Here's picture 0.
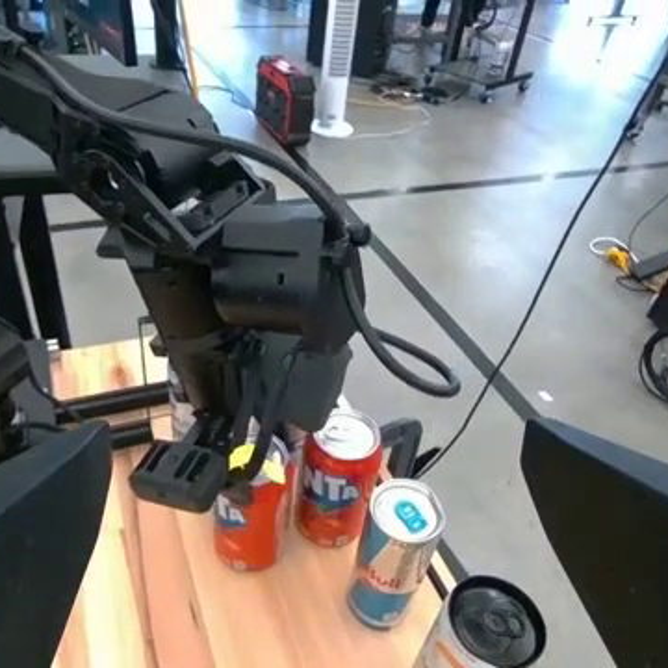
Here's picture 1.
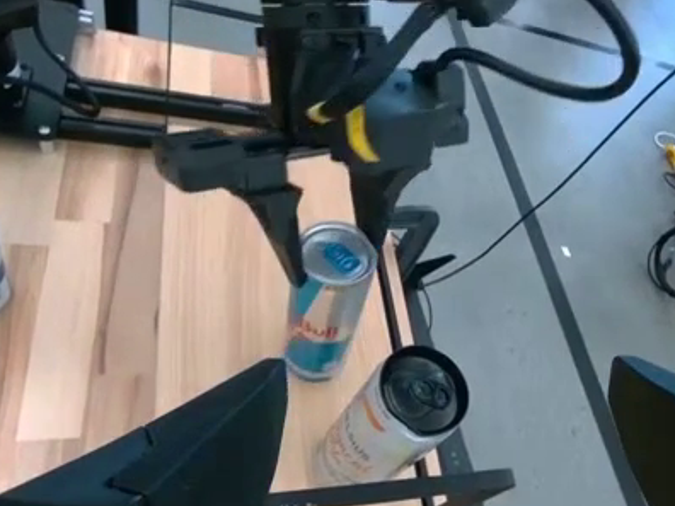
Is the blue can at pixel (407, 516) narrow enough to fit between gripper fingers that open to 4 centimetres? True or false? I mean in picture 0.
False
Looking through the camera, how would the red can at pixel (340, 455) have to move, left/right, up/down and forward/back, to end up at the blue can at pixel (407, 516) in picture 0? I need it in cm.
Right by 4.0 centimetres, then down by 3.2 centimetres, then back by 5.4 centimetres
